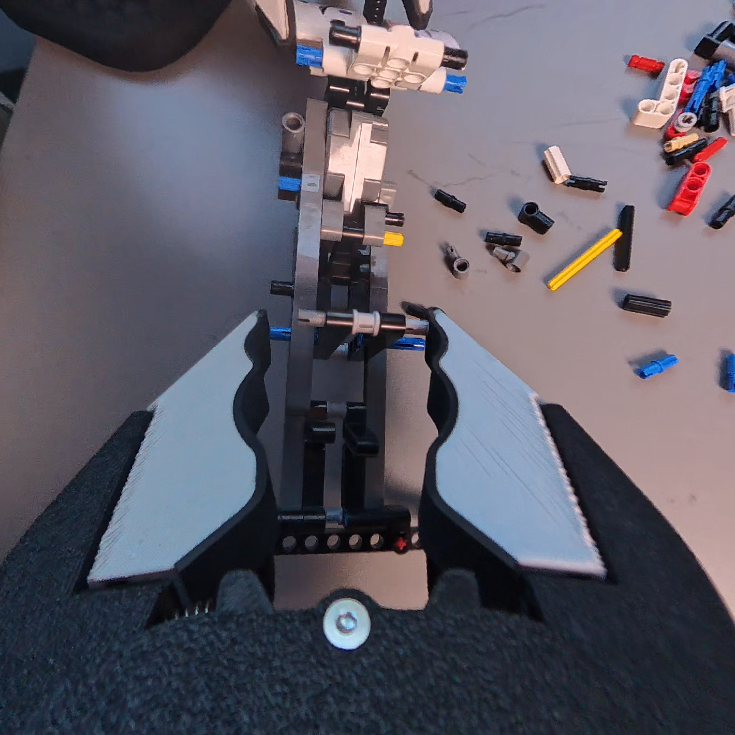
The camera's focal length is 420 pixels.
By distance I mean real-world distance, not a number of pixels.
Calculate the distance from the spot at <232, 484> to the spot at <609, 91>. No need to be exact. around 25 cm
Find the distance between the spot at <609, 91> and the camera. No need to be exact. around 21 cm
Distance, the spot at <481, 228> to the spot at <553, 322>? No need to be exact. around 6 cm
